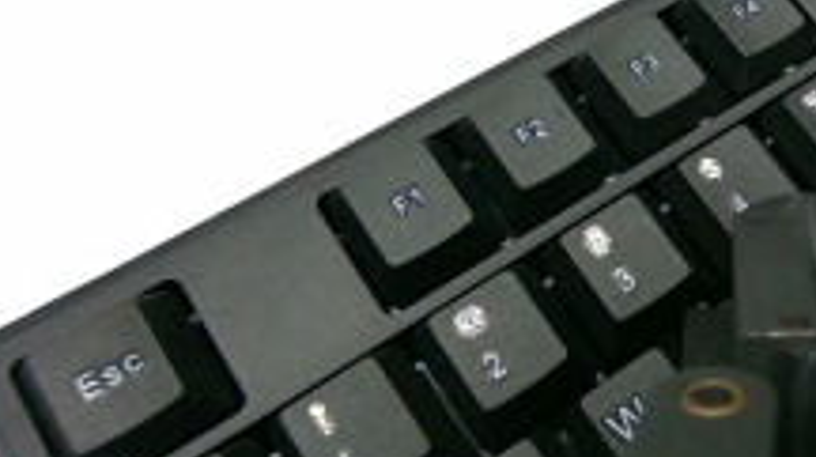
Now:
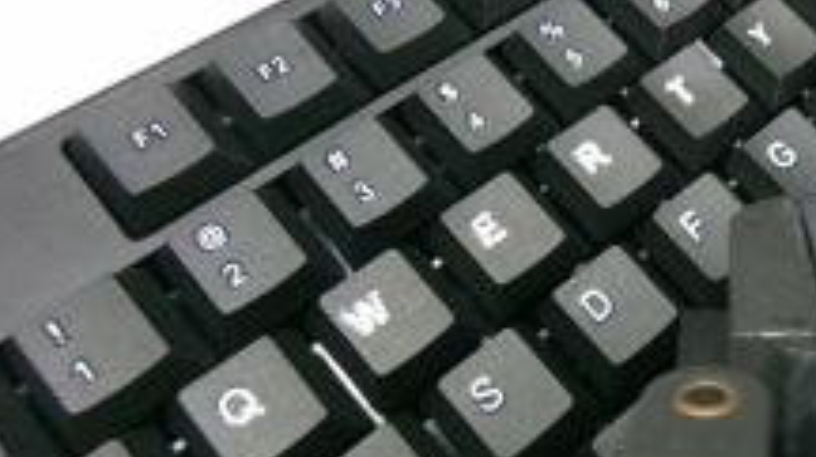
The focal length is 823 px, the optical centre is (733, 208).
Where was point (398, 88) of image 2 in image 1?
[654, 158]
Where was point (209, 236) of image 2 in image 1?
[469, 319]
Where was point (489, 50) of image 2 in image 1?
[746, 119]
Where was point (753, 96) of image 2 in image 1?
out of view
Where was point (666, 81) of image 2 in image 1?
out of view
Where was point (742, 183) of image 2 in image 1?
out of view
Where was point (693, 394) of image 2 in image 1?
on the gripper
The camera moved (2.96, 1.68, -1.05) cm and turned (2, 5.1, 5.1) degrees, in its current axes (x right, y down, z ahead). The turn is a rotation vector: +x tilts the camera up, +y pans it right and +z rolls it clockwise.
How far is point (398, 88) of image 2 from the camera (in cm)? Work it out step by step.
Same point in image 1: (654, 158)
Lens distortion: small
Without the rotation = (654, 158) rotated by (-2, -5.1, -5.1) degrees = (577, 197)
Disparity in x = 577 - 398 = 179 px
Pixels from centre = 577 - 733 = -156 px
Depth = (focal length * move right - pixels from centre * move ahead) / disparity = (823 * 2.96 - (-156) * (-1.05)) / 179 = (2436.08 - 163.8) / 179 = 2272.28 / 179 = 12.7 cm
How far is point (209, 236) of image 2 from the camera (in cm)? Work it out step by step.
Same point in image 1: (469, 319)
Lens distortion: small
Without the rotation = (469, 319) rotated by (-2, -5.1, -5.1) degrees = (397, 380)
Disparity in x = 397 - 209 = 188 px
Pixels from centre = 397 - 733 = -336 px
Depth = (focal length * move right - pixels from centre * move ahead) / disparity = (823 * 2.96 - (-336) * (-1.05)) / 188 = (2436.08 - 352.8) / 188 = 2083.28 / 188 = 11.1 cm
